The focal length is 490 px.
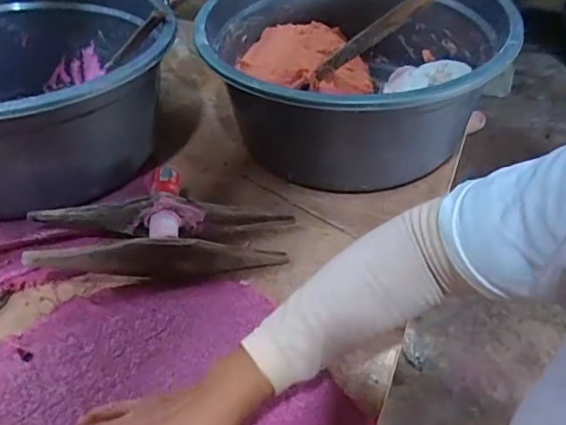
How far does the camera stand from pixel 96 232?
585 mm

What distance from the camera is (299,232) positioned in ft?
1.982

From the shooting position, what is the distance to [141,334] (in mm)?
494

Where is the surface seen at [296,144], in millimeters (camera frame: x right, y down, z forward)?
(17, -86, 612)

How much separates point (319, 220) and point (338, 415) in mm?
251

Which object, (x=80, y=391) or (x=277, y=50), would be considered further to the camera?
(x=277, y=50)

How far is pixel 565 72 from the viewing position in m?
2.385

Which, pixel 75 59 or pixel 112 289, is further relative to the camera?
pixel 75 59

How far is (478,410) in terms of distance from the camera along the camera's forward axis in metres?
1.338

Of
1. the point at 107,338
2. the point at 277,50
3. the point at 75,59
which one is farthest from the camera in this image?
the point at 75,59

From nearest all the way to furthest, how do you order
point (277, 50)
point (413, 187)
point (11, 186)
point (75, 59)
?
point (11, 186)
point (413, 187)
point (277, 50)
point (75, 59)

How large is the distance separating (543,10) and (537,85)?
0.336 m

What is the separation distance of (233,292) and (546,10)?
7.687ft

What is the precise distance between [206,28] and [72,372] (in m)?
0.439

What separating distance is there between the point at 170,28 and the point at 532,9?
2.156 m

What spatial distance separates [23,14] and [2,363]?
0.535 m

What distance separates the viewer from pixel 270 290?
53.6cm

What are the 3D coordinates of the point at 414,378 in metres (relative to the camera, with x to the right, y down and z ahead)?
(0.372, 0.468, 1.385)

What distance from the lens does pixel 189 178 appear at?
684mm

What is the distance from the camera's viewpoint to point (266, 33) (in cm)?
76.3

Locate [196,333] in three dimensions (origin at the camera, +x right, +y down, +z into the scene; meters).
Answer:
(-0.086, 0.121, 0.494)

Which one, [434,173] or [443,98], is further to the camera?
[434,173]

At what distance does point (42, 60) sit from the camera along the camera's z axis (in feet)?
2.633
